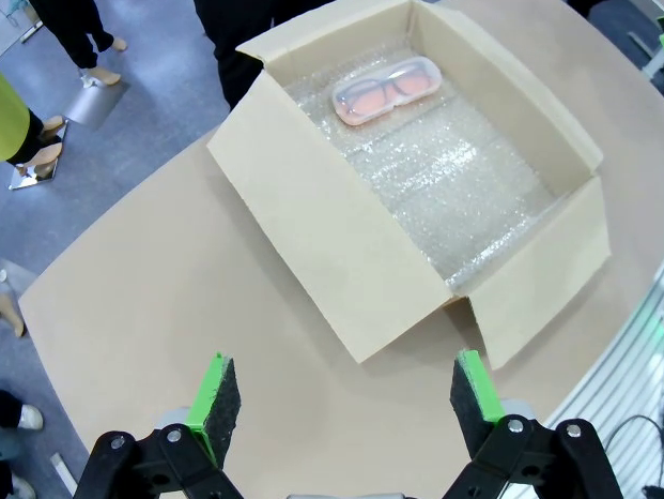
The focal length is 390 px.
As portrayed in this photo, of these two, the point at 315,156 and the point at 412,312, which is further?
the point at 315,156

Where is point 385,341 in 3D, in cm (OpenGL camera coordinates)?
(5.5, -9.3, -38.6)

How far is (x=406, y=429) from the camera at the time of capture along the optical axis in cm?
41.1

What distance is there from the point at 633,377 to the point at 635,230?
0.967 ft

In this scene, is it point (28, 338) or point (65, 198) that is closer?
point (28, 338)

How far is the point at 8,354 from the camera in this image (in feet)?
4.170

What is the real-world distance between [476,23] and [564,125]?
0.310 m

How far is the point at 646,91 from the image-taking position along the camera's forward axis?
1.843 feet

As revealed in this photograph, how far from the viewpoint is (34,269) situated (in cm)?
137.8

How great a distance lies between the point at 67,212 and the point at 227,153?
142.7 centimetres

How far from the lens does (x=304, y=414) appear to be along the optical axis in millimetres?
418

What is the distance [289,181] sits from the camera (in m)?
0.427

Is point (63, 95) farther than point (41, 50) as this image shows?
No

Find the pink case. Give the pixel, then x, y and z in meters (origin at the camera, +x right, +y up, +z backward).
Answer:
[385, 89], at (0.075, 0.223, -0.508)

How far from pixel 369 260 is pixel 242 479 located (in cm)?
29.7

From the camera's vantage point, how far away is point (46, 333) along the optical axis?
17.36 inches

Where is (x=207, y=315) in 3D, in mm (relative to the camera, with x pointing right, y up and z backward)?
(-151, -80, -451)

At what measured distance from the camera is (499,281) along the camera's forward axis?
35.9 centimetres
